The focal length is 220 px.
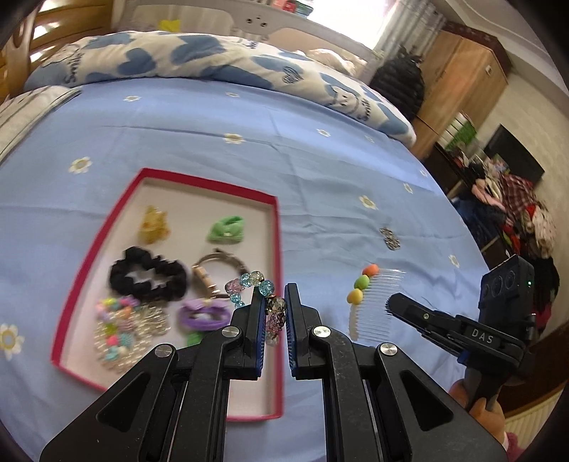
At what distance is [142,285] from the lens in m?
0.18

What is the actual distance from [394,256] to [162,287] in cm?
39.2

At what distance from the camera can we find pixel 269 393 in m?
0.17

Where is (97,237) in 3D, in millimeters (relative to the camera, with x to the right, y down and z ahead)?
(-193, 4, 183)

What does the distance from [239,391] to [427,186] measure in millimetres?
961

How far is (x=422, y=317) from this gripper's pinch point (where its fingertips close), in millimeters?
141

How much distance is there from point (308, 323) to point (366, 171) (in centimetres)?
59.0

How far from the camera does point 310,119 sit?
680 millimetres

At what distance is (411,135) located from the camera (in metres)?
1.04

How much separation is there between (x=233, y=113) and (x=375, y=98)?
2.835 ft

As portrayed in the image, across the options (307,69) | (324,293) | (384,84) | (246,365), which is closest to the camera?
(246,365)

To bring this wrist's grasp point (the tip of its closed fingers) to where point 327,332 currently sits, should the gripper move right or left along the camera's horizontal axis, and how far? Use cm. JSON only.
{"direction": "right", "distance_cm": 2.1}

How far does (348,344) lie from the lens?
0.227 ft

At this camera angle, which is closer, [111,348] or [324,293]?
[111,348]

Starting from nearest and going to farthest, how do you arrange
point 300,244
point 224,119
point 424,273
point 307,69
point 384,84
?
point 300,244, point 424,273, point 224,119, point 307,69, point 384,84

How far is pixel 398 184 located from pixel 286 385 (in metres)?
0.67

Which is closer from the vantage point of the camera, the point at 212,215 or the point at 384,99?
the point at 212,215

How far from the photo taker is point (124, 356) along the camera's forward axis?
0.456 ft

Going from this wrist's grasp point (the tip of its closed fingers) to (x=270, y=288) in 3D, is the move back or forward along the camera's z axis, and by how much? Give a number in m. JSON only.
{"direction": "back", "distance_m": 0.018}

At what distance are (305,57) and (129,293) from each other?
1.21 meters

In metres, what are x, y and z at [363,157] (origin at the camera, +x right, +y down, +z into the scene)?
(0.286, -0.245, 0.635)

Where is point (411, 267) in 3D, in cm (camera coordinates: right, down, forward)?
(27.4, 6.7, 37.4)

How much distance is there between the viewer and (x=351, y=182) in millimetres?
492

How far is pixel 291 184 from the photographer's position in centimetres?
39.7

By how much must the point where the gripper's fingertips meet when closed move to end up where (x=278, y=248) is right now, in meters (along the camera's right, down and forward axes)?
(0.005, -0.018, 0.136)

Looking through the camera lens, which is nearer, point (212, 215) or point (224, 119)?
point (212, 215)

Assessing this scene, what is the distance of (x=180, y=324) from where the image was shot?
188 mm
